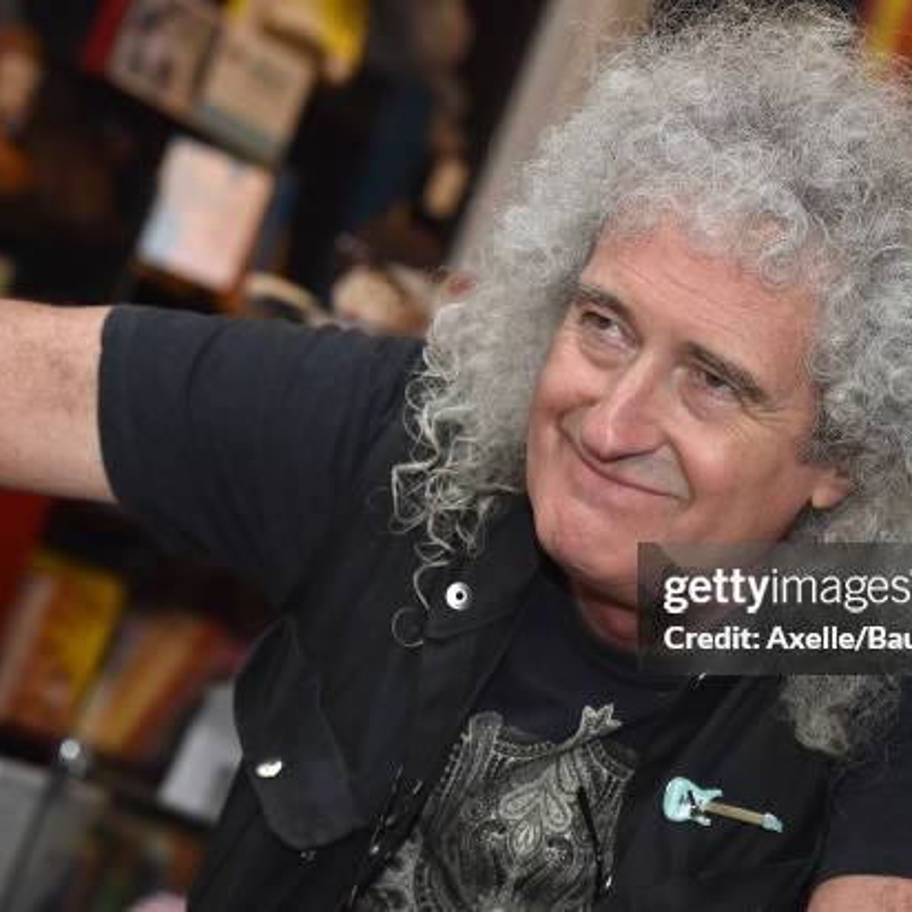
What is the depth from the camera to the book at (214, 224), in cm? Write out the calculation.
Edges: (225, 153), (179, 278)
Real size across the line of sight ≈ 22.1 cm
Size in the image = √((225 − 179)² + (278 − 153)²) = 133 px
Focal length ≈ 1710 px
Distance = focal length × real size ÷ size in the image = 1710 × 22.1 ÷ 133 = 284.1 cm
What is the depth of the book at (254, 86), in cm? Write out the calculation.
Edges: (274, 37), (231, 144)
Real size across the line of sight ≈ 19.9 cm
Size in the image = √((274 − 231)² + (144 − 37)²) = 115 px
Distance = focal length × real size ÷ size in the image = 1710 × 19.9 ÷ 115 = 295.9 cm
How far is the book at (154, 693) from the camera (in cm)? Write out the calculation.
Edges: (200, 615), (90, 749)
Real size across the line of sight ≈ 29.9 cm
Size in the image = √((200 − 90)² + (749 − 615)²) = 173 px
Distance = focal length × real size ÷ size in the image = 1710 × 29.9 ÷ 173 = 295.5 cm
